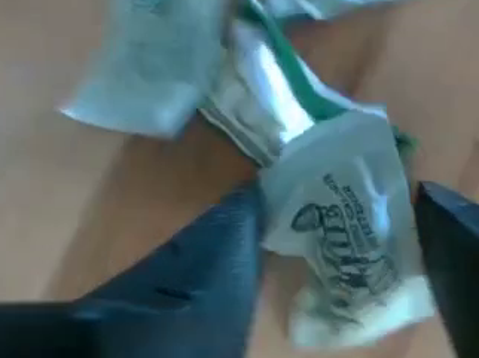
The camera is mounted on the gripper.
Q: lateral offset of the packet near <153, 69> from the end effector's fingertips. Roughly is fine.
41 mm left.
